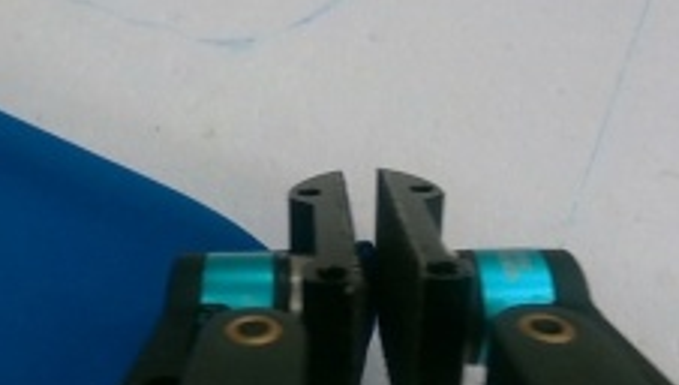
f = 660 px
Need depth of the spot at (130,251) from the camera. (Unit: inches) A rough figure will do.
5 inches.
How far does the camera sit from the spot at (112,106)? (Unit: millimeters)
154 millimeters.
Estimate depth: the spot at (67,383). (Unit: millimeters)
100 millimeters.
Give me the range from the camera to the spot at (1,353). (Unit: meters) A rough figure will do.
0.12 meters.
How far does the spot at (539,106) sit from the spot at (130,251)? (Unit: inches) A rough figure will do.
4 inches.
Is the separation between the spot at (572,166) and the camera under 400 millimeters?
Yes.
